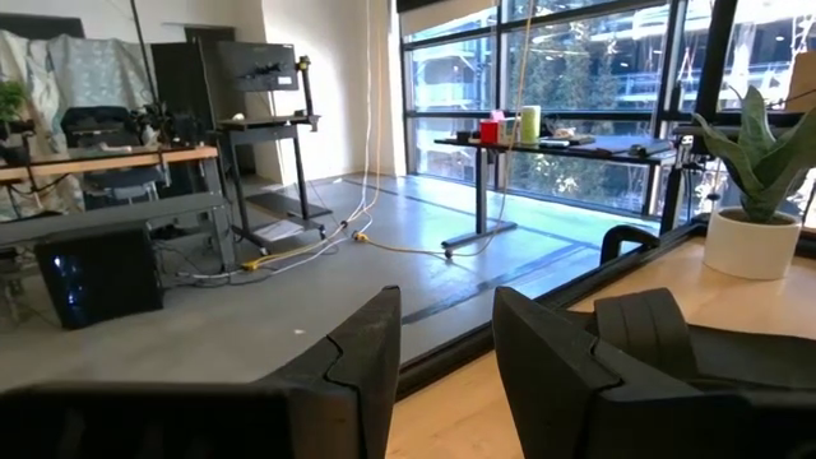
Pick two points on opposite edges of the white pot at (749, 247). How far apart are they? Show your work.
Actual size: about 7.4 cm
Edges: (747, 278), (754, 224)
Size in pixels = sqrt((754 - 747)^2 + (278 - 224)^2) = 54 px
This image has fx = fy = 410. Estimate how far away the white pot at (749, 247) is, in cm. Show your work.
Depth = focal length * actual size / size in pixels = 410 * 7.4 / 54 = 56.2 cm
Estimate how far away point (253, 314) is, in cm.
235.7
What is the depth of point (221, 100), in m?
3.09
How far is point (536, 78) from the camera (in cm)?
415.5
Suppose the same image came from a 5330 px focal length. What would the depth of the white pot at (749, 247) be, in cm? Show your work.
Depth = focal length * actual size / size in pixels = 5330 * 7.4 / 54 = 730.4 cm
